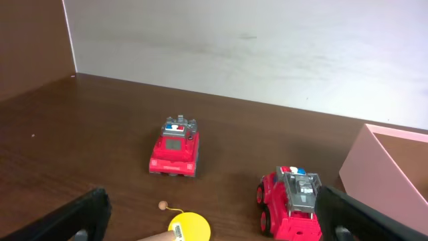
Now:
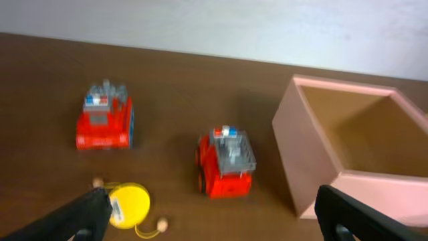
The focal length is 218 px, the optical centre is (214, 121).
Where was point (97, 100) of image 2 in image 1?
[176, 126]
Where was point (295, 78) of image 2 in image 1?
[368, 125]
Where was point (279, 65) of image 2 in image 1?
[342, 117]
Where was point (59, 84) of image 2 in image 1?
[138, 116]
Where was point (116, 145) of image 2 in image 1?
[183, 172]
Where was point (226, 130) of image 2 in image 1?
[294, 169]
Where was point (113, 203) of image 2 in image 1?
[175, 226]
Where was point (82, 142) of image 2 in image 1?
[155, 164]
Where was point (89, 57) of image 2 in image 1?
[163, 98]
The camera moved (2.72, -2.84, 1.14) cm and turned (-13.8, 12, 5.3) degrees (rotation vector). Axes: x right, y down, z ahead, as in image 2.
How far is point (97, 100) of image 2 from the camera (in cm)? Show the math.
In image 1: (176, 126)
Lens distortion: small
Without the rotation = (176, 126) rotated by (13.8, -12, -5.3) degrees = (123, 77)
Disparity in x = 123 − 97 = 26 px
Pixels from centre = 123 − 214 = -91 px
Depth = (focal length × move right − pixels from centre × move ahead) ÷ disparity = (218 × 2.72 − (-91) × 1.14) ÷ 26 = (592.96 − (-103.74)) ÷ 26 = 696.7 ÷ 26 = 26.8 cm
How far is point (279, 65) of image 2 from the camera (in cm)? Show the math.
In image 1: (342, 117)
Lens distortion: small
Without the rotation = (342, 117) rotated by (13.8, -12, -5.3) degrees = (287, 57)
Disparity in x = 287 − 279 = 8 px, too small to triangulate
Estimated depth ≈ 60.5 cm
